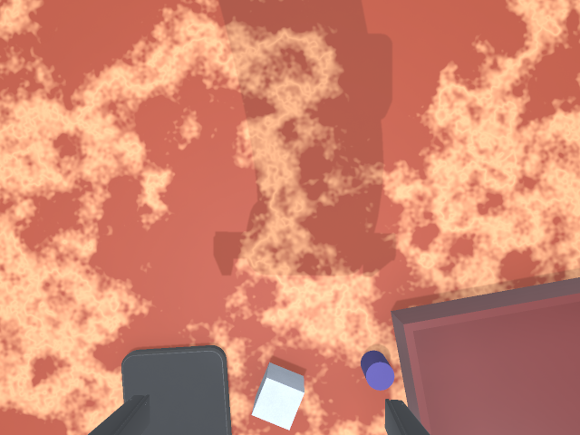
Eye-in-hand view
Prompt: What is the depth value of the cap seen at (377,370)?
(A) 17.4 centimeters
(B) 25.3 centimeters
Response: (B)

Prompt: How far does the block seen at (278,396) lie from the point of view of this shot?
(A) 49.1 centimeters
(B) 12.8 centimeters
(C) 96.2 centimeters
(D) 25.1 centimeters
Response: (D)

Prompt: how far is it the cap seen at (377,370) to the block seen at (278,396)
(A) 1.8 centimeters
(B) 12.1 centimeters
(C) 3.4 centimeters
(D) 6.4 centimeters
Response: (D)

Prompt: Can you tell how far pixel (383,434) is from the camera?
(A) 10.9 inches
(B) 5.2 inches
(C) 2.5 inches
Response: (A)

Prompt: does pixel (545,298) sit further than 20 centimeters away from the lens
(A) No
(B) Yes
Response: (B)

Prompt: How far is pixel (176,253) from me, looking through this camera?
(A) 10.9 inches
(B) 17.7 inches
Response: (A)

